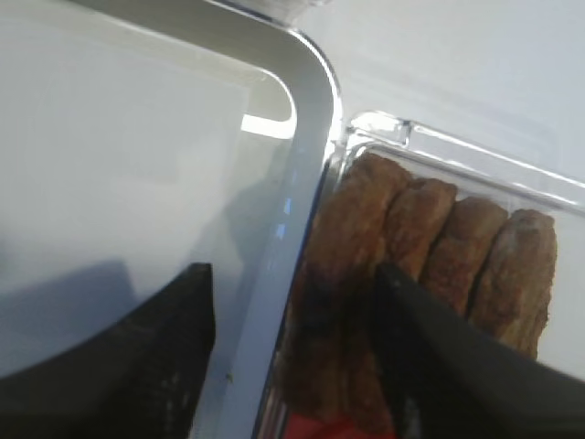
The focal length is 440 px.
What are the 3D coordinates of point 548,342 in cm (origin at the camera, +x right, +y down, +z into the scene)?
(12.9, 6.9, 22.9)

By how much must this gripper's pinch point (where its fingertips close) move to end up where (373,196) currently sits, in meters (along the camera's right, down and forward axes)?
(0.022, -0.028, 0.003)

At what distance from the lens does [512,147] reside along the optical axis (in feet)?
0.705

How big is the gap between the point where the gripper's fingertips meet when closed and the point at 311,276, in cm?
1.1

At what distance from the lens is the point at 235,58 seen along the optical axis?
179 mm

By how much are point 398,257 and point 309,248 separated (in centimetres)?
2.8

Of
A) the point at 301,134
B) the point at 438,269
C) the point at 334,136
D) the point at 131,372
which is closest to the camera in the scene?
the point at 131,372

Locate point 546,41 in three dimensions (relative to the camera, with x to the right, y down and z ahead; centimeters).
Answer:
(12.2, -8.0, 21.8)

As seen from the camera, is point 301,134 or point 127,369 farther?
point 301,134

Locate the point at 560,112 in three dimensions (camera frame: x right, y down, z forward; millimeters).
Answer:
(131, -46, 222)

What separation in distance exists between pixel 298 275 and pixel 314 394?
0.033 m

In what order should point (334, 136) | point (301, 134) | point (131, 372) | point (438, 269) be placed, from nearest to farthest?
point (131, 372) → point (438, 269) → point (334, 136) → point (301, 134)

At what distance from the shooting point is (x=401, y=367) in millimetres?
95

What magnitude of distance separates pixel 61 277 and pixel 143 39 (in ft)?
0.307

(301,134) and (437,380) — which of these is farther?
(301,134)

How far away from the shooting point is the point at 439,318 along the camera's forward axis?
0.088m

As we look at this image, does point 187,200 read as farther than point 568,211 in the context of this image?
No

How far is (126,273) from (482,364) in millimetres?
137

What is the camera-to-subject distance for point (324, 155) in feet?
0.539

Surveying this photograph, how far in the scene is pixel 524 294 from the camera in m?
0.147

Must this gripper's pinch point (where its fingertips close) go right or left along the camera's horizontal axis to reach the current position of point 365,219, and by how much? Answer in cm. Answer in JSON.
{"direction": "right", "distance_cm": 1.9}

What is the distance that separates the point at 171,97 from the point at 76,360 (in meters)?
0.123

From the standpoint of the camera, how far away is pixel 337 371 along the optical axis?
0.402ft

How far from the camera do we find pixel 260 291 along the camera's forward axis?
182mm

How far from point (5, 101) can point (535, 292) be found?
20.4 cm

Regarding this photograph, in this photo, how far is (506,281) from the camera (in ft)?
0.483

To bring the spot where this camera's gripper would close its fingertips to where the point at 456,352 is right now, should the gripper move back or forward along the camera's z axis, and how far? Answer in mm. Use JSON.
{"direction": "back", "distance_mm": 48}
